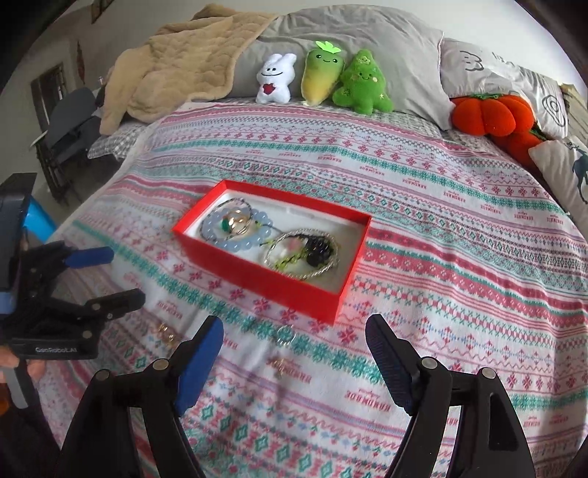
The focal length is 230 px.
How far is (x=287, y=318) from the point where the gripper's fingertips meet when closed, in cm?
7.3

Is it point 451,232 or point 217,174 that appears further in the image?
point 217,174

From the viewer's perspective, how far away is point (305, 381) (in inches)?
6.40

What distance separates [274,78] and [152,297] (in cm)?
63.8

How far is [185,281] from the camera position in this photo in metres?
0.227

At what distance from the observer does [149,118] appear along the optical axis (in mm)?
665

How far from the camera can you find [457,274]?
8.00 inches

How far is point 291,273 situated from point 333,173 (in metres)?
0.203

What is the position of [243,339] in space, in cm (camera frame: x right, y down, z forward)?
(-4.6, 7.1, 18.7)

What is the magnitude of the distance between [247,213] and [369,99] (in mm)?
495

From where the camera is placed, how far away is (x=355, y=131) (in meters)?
0.359

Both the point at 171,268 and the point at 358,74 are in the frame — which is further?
the point at 358,74

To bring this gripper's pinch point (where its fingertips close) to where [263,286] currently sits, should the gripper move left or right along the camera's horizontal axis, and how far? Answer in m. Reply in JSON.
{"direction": "left", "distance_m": 0.029}

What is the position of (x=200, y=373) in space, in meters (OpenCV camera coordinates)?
(-0.039, 0.047, 0.079)

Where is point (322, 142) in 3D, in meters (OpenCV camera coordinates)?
(0.049, -0.205, 0.359)

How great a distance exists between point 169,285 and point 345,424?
223mm

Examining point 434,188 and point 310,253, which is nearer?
point 310,253

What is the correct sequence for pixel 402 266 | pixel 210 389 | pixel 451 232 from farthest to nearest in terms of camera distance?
pixel 451 232 → pixel 402 266 → pixel 210 389

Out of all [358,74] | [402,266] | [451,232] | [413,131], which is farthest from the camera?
[358,74]

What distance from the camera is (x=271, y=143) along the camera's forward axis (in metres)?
0.387

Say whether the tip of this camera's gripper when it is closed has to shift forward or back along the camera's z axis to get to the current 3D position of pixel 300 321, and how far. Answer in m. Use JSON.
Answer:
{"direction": "forward", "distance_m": 0.068}

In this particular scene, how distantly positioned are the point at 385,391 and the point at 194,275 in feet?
0.726

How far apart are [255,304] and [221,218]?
9.8 cm

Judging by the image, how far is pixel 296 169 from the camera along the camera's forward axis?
0.316 m

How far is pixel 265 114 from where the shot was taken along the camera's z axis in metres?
0.421

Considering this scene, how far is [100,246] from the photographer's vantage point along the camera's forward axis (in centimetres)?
25.3

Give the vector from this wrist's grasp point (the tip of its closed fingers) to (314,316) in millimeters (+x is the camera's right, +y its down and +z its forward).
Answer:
(16, 14, 65)
